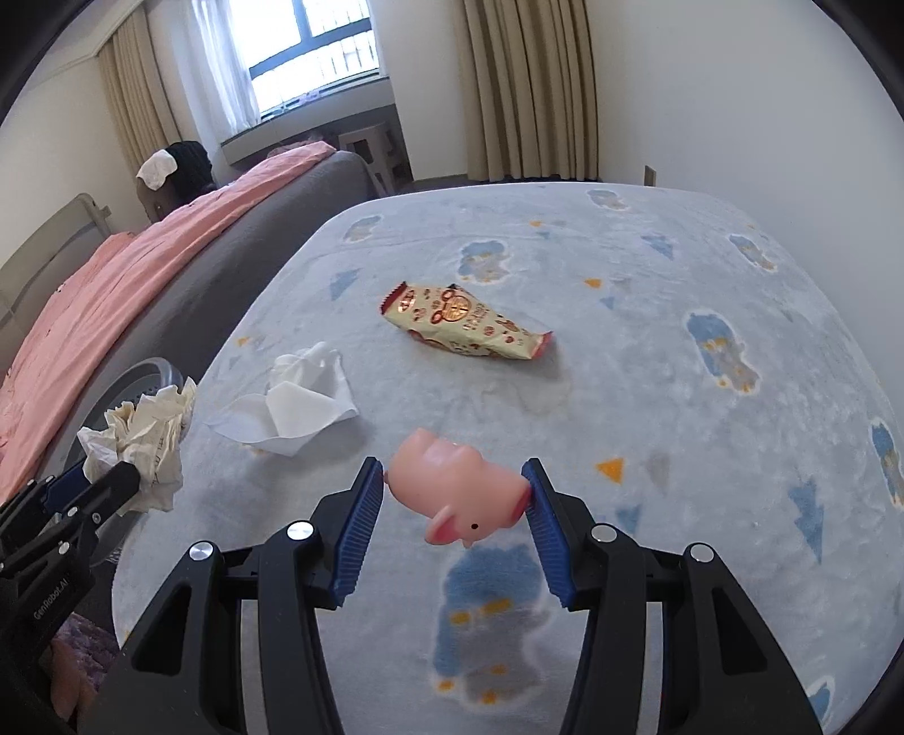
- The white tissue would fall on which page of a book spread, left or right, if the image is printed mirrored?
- right
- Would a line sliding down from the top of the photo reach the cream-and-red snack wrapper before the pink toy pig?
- yes
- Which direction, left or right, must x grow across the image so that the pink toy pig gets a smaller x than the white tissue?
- left
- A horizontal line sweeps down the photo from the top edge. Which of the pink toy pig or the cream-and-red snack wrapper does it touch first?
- the cream-and-red snack wrapper
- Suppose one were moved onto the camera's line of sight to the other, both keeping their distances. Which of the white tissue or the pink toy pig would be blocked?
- the white tissue
